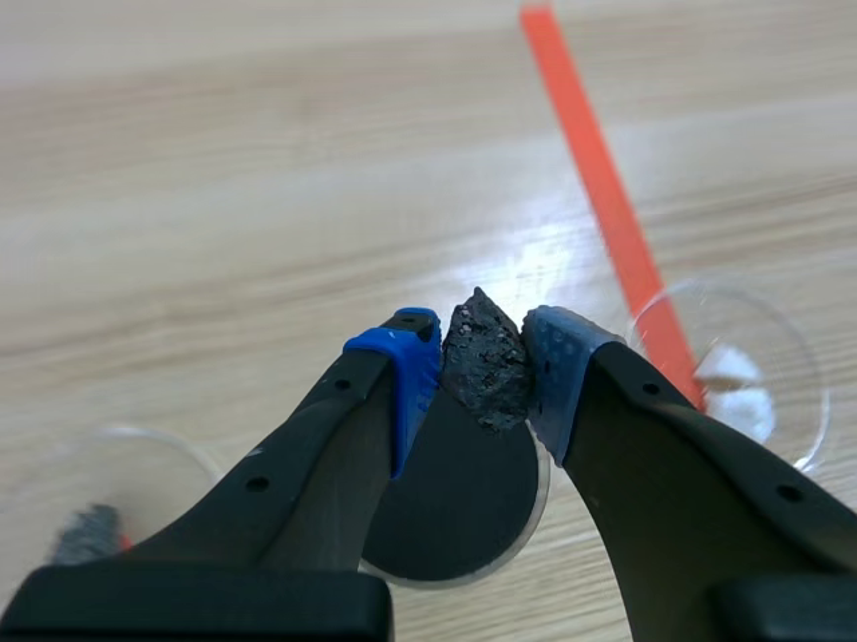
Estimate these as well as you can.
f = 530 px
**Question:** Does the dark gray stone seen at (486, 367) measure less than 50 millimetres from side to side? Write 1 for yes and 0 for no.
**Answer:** 1

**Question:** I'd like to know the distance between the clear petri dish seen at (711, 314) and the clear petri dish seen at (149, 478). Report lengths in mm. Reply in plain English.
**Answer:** Roughly 244 millimetres.

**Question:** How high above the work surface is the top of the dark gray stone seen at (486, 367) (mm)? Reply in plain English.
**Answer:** Its top is 72 millimetres up.

